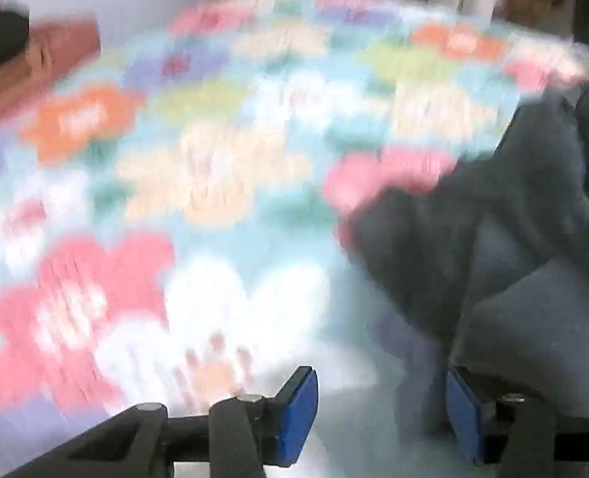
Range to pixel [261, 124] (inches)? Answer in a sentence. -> Seen from the camera, pixel [261, 124] lies at a depth of 18.6 in.
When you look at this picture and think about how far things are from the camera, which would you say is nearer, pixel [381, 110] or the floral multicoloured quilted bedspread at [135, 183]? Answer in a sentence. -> Of pixel [381, 110] and the floral multicoloured quilted bedspread at [135, 183], nearest the camera position is the floral multicoloured quilted bedspread at [135, 183].
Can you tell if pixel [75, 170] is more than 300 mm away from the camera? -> yes
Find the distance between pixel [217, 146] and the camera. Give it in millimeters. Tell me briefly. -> Measured from the camera, pixel [217, 146] is 444 mm away.
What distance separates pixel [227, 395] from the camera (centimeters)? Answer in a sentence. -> In this image, the depth of pixel [227, 395] is roughly 25.7 cm.
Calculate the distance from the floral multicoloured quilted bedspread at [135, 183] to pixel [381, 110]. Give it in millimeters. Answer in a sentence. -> The straight-line distance between the floral multicoloured quilted bedspread at [135, 183] and pixel [381, 110] is 272 mm.
